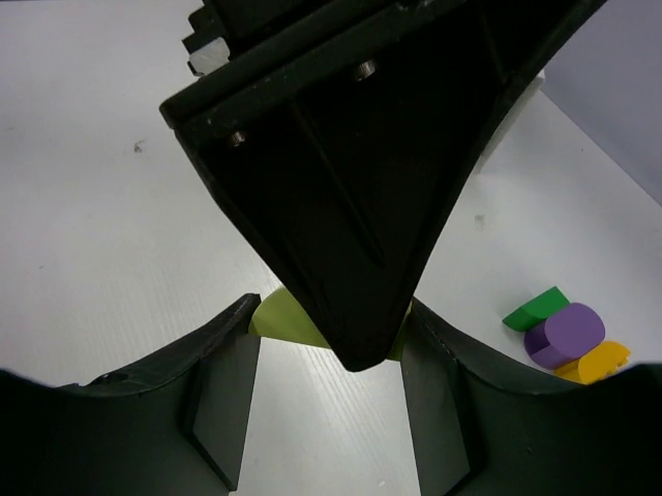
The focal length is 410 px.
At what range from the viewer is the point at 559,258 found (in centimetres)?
42.0

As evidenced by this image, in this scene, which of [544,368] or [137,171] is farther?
[137,171]

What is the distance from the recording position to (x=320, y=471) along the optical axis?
0.273 metres

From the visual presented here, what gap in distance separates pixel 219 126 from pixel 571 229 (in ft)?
1.537

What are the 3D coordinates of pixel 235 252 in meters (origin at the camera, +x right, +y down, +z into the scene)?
(-0.080, 0.005, 0.355)

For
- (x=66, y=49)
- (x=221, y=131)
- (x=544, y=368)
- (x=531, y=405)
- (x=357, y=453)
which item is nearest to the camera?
(x=531, y=405)

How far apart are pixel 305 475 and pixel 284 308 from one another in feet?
0.650

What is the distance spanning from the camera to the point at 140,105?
43.3cm

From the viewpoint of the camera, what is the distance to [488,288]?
1.255 ft

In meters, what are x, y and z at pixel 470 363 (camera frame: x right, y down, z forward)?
(0.029, 0.024, 0.082)

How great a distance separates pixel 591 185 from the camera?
1.629 ft

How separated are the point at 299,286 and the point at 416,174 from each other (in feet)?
0.133

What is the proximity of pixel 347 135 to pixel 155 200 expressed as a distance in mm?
324

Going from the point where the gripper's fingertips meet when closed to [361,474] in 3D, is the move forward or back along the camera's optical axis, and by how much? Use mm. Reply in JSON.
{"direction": "forward", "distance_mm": 128}

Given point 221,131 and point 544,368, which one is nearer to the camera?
point 221,131

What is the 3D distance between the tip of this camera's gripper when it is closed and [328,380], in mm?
179

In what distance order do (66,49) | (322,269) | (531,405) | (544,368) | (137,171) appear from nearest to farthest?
1. (531,405)
2. (322,269)
3. (544,368)
4. (137,171)
5. (66,49)

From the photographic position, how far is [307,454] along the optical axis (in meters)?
0.278

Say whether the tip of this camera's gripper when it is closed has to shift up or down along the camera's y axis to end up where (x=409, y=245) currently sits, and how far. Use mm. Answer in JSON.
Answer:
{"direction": "up", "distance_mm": 21}

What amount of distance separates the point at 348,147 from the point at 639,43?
2.001ft

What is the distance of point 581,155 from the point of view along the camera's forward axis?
52.7 cm

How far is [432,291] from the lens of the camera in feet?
1.214

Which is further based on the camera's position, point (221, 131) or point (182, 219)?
point (182, 219)

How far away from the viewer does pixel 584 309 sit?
35.0cm

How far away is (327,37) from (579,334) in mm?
353

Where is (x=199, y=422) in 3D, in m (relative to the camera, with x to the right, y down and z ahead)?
(-0.026, 0.035, 0.081)

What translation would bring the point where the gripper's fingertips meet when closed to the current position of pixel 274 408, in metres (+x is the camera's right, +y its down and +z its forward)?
(-0.038, 0.095, 0.142)
